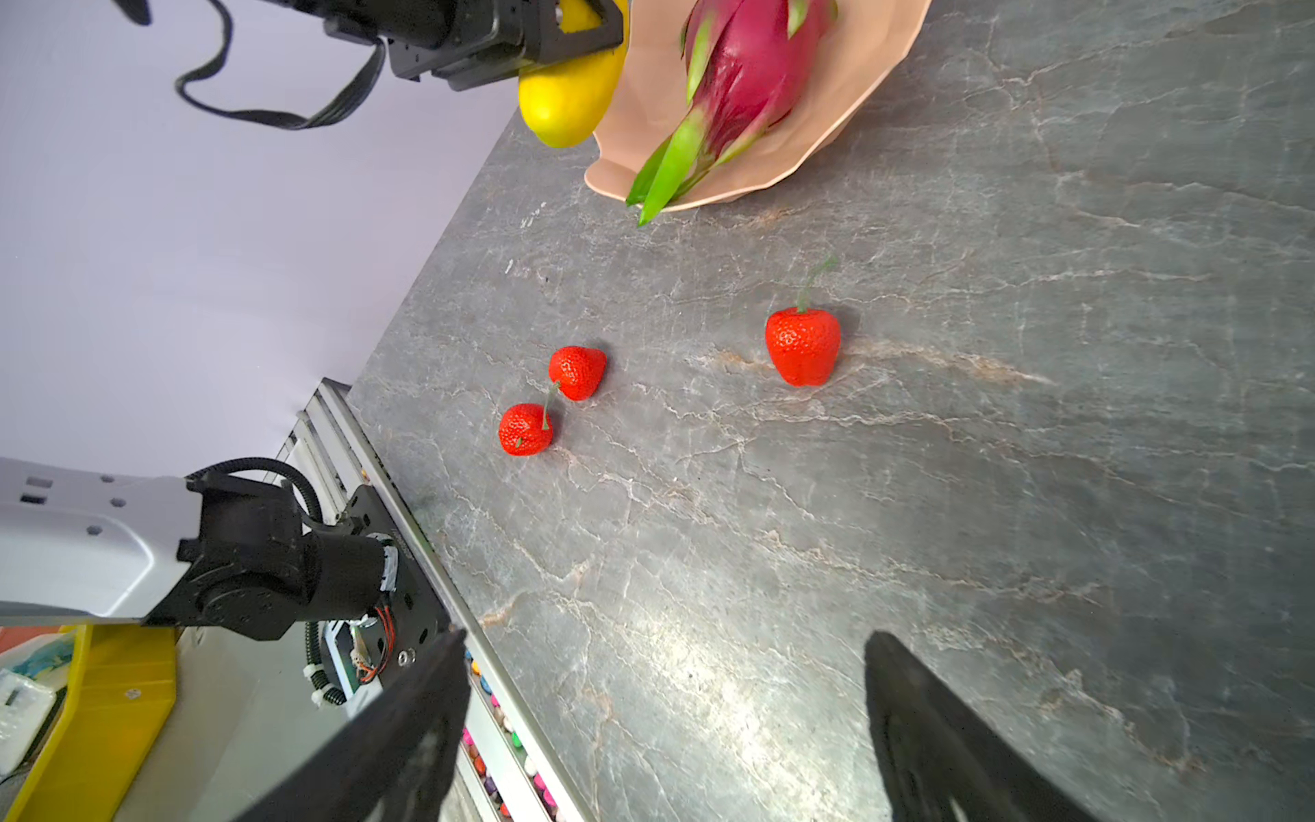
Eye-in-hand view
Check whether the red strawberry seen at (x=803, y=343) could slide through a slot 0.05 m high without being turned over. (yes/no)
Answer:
Yes
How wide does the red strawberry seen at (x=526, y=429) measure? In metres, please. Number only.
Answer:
0.040
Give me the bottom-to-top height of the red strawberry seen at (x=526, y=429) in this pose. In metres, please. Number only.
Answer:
0.035
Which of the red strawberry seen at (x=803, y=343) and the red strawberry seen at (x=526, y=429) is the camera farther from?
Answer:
red strawberry seen at (x=526, y=429)
